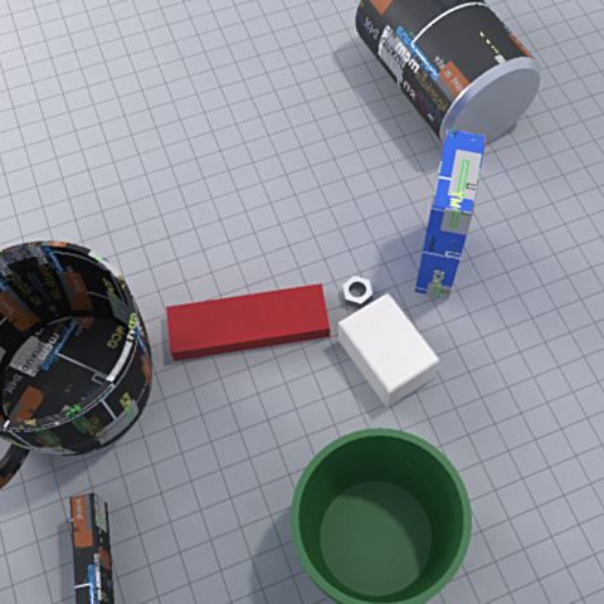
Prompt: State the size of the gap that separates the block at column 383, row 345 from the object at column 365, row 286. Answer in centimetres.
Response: roughly 1cm

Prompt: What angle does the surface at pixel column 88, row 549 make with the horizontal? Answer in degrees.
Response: roughly 0°

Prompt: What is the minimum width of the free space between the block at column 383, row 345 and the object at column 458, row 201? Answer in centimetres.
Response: roughly 2cm

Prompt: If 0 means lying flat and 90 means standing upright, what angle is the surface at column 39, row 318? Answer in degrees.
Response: roughly 79°

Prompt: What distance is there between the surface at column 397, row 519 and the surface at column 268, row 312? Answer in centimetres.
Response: roughly 13cm

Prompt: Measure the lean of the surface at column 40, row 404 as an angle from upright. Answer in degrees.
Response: roughly 90°

